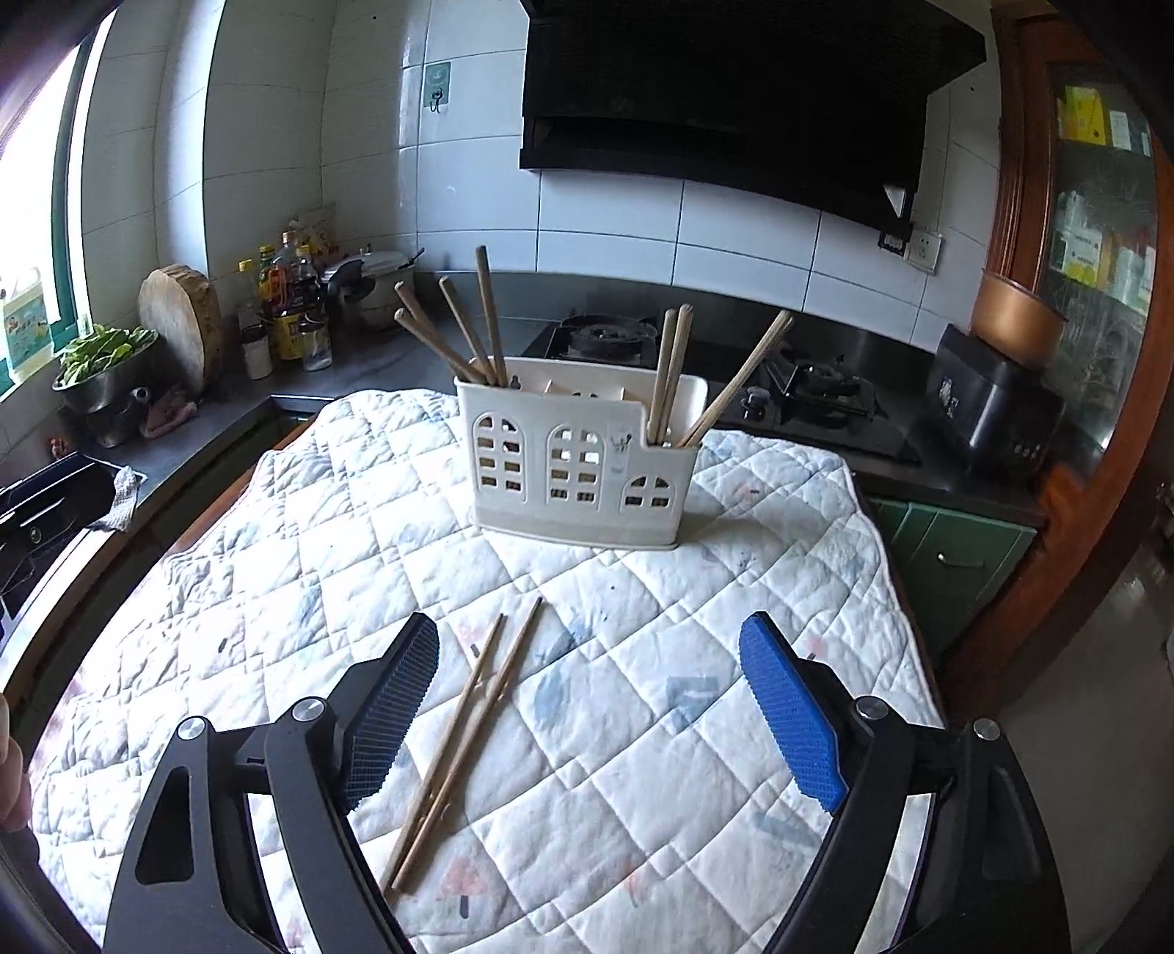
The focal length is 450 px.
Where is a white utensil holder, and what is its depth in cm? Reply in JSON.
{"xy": [564, 465], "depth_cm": 35.5}
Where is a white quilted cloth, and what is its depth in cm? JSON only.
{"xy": [633, 806], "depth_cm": 22.3}
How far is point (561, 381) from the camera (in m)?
0.376
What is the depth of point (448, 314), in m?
1.056
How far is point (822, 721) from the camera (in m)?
0.067
